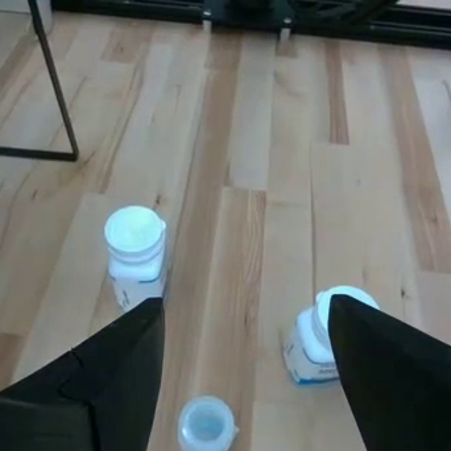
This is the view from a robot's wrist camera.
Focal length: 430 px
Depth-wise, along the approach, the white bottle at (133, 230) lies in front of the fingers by 17.4 cm.
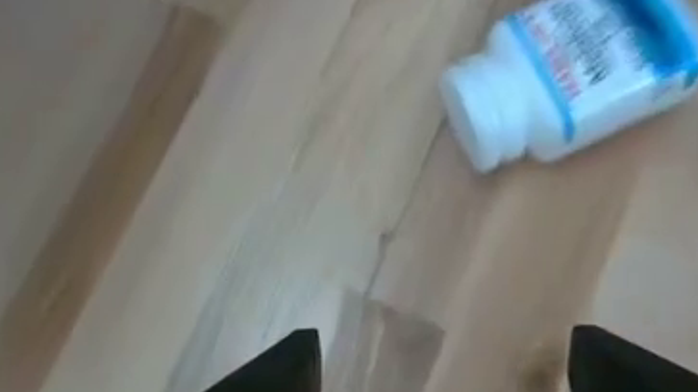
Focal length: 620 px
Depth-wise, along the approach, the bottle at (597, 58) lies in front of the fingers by 11.8 cm.
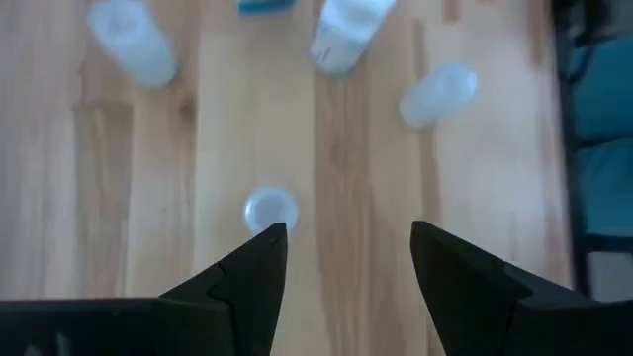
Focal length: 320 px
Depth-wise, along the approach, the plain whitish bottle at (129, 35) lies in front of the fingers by 9.7 cm.
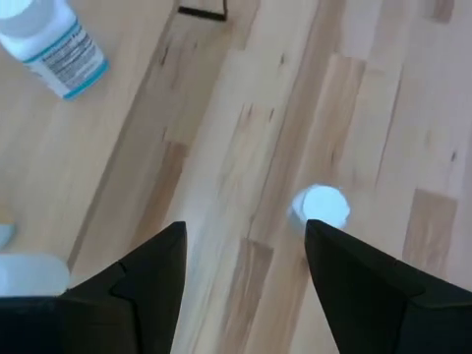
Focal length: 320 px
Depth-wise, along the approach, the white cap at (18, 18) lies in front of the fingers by 10.9 cm.
